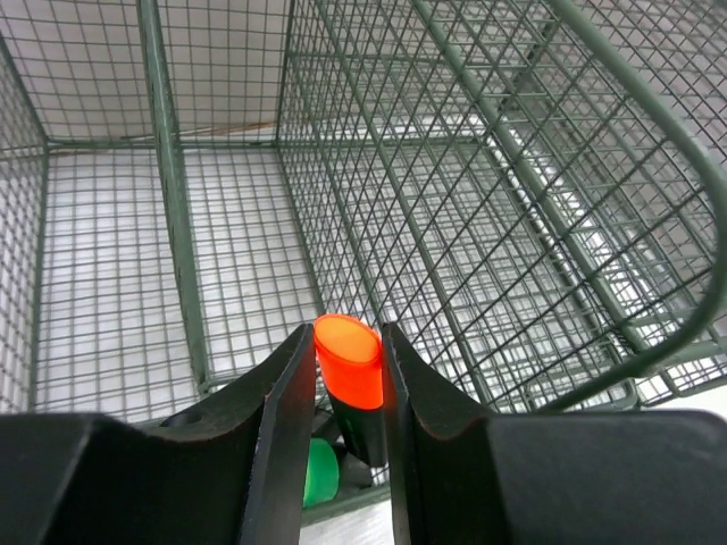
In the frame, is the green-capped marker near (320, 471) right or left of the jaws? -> left
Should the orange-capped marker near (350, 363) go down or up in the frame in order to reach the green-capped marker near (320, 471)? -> down
